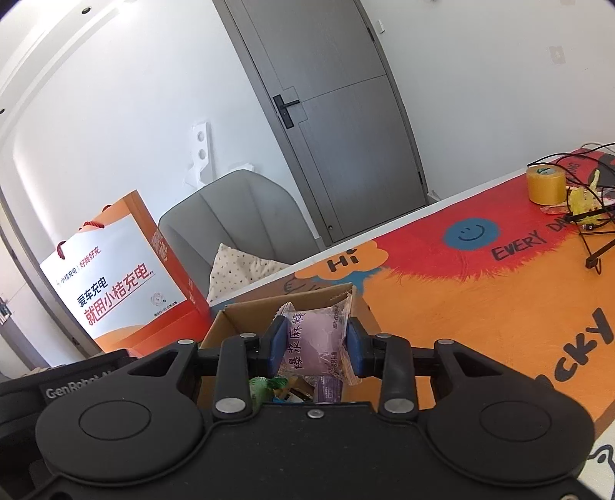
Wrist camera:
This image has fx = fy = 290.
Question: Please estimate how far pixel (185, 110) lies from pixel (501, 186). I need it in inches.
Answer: 71.6

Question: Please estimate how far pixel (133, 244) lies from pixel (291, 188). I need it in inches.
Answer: 63.6

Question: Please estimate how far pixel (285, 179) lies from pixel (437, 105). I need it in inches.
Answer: 42.4

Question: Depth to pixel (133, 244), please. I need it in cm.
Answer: 36.1

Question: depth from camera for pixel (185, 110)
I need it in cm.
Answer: 156.6

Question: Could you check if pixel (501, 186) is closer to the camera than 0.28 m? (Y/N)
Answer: N

